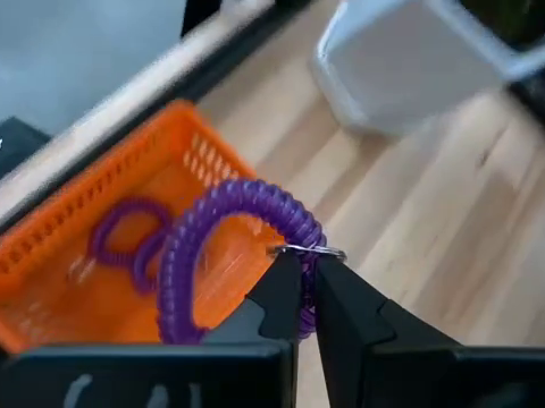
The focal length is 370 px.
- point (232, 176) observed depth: 238 mm
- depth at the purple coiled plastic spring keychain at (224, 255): 261 mm
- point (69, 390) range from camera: 35 mm
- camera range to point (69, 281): 230 mm
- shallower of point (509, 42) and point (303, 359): Point (509, 42)
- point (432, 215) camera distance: 330 mm
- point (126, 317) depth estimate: 235 mm
